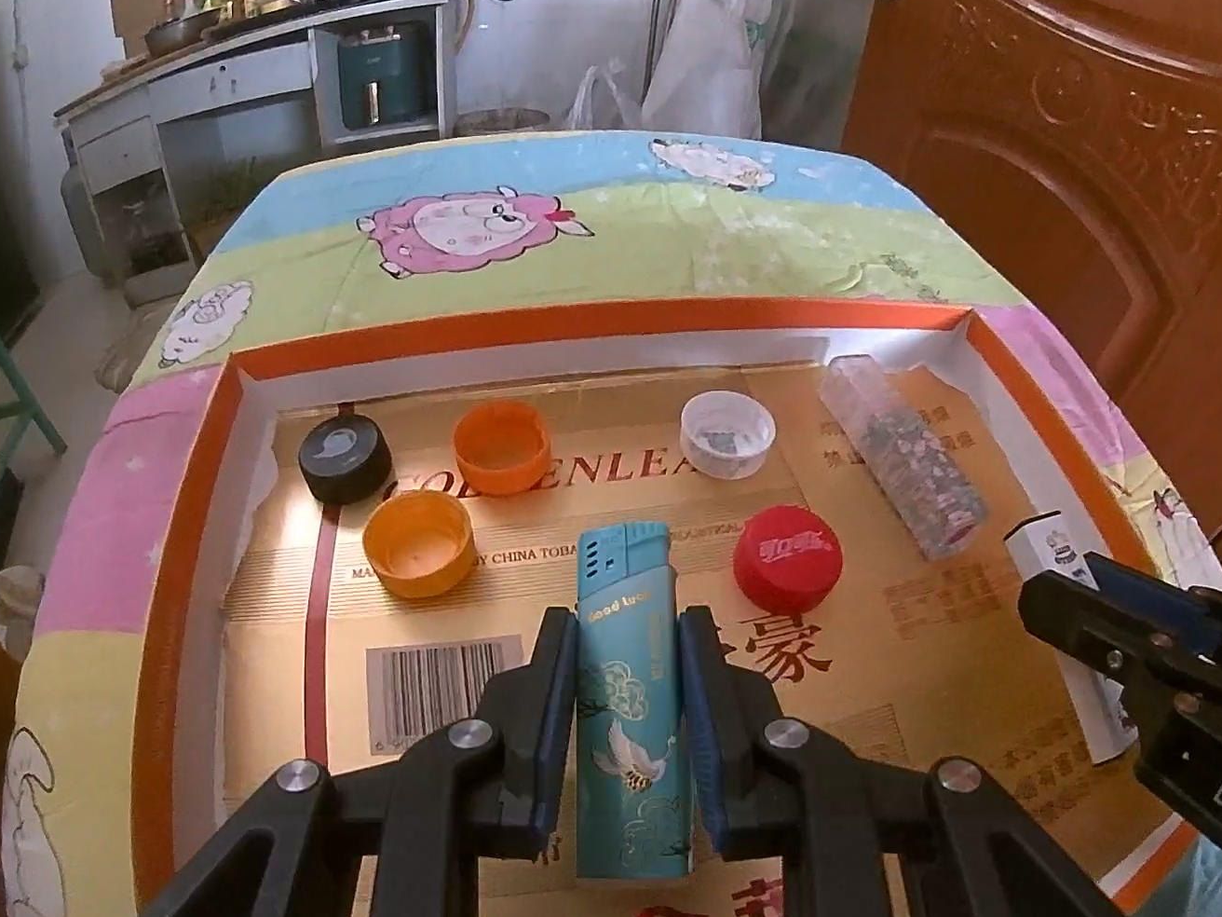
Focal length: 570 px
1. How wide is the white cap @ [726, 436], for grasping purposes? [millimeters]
Approximately 30 millimeters.
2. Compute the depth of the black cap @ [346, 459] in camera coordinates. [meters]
Approximately 0.159 meters.
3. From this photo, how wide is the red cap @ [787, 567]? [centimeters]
Approximately 3.0 centimeters.
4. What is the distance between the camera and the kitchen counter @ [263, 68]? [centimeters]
Approximately 90.2 centimeters.
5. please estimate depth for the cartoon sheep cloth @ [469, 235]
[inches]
Approximately 11.0 inches.
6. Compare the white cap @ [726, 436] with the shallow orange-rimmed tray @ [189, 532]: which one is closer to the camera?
The shallow orange-rimmed tray.
